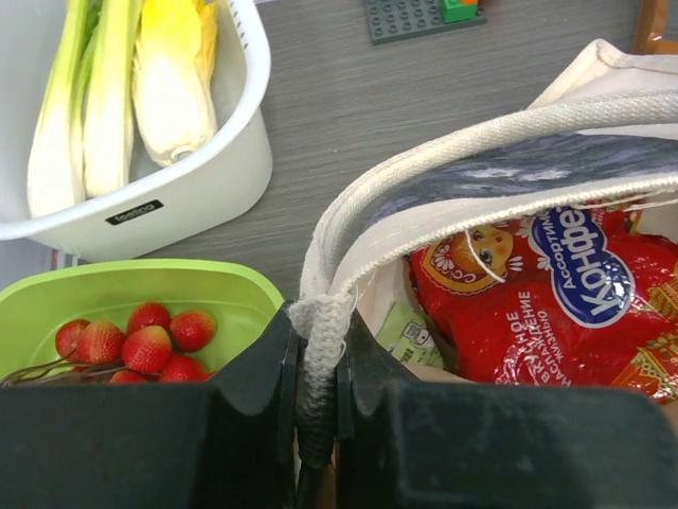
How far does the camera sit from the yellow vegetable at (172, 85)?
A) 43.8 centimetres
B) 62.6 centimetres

A)

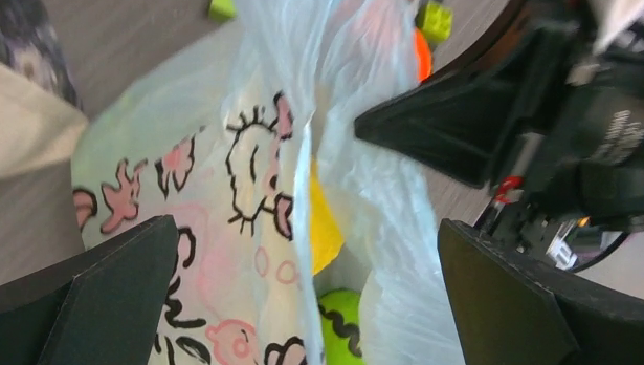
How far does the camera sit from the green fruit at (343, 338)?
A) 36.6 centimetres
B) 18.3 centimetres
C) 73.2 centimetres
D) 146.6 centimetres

A)

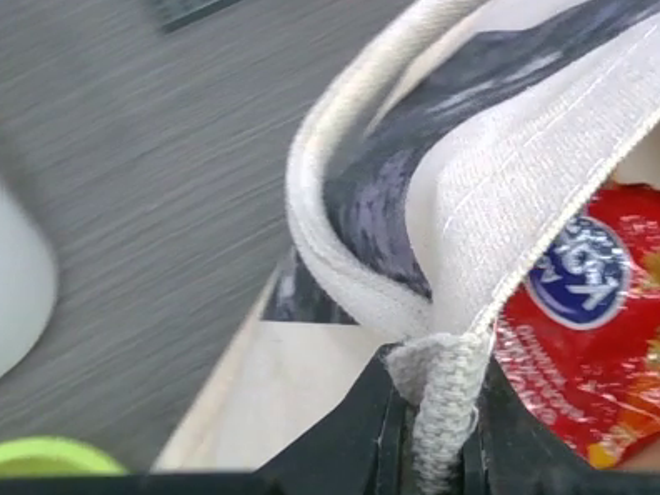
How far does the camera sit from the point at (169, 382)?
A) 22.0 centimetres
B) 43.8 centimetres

B)

